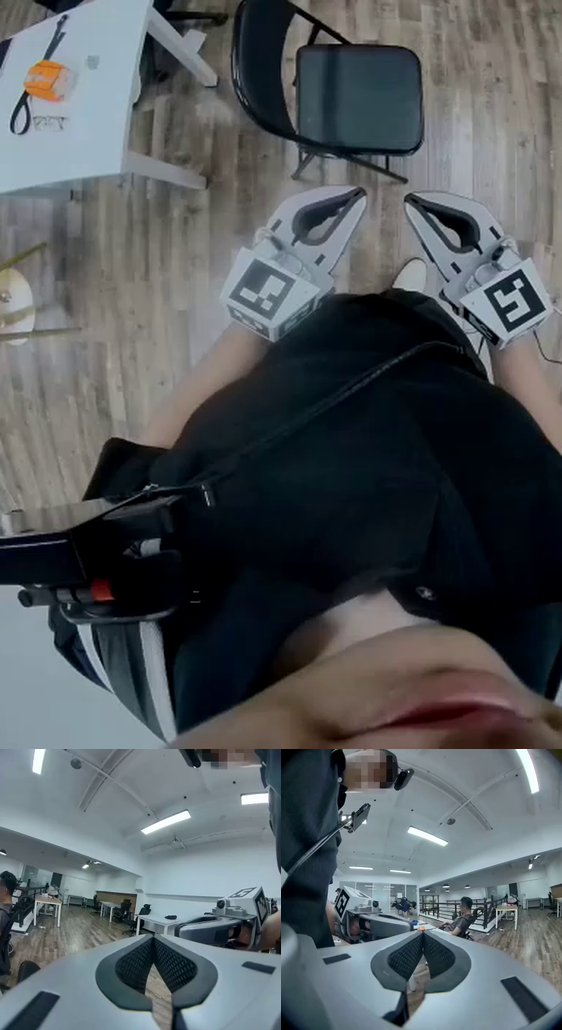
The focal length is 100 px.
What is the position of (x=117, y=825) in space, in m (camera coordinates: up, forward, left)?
(2.068, 2.902, 0.783)

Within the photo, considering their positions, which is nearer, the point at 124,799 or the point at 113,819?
the point at 124,799

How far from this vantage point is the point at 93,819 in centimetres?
247.8

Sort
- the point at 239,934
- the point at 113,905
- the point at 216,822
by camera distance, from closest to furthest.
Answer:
1. the point at 239,934
2. the point at 216,822
3. the point at 113,905

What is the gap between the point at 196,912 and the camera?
246.5 centimetres

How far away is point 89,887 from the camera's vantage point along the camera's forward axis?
20.544 ft

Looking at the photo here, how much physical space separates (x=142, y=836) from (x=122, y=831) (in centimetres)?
72.3

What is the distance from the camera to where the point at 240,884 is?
1711mm

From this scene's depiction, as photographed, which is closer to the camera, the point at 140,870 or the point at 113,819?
the point at 113,819

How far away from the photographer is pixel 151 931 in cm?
350.8

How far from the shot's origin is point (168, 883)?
3196mm

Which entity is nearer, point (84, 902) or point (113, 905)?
point (113, 905)

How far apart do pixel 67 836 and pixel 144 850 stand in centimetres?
263.3

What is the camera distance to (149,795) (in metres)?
1.706

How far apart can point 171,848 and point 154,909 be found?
2.220 meters

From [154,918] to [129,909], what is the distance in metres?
2.116

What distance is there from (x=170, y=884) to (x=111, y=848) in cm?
222.0

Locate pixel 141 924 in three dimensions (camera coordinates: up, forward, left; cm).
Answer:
(-108.0, 300.3, -1.9)

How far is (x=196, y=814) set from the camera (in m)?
1.774

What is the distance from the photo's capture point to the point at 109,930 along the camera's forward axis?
3267mm

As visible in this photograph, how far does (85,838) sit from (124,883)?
285.6cm

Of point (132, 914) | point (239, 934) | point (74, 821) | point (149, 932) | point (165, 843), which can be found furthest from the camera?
point (132, 914)

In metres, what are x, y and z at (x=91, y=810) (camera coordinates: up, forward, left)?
(2.231, 2.276, 1.469)
